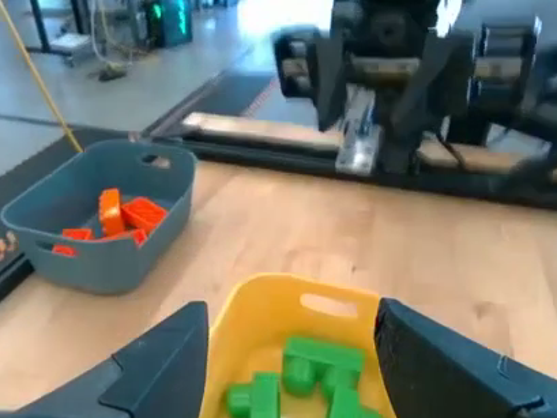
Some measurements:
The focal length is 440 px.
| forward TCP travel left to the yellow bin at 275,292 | 23.2 centimetres |
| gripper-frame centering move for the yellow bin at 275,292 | right 0.9 centimetres, down 10.1 centimetres |
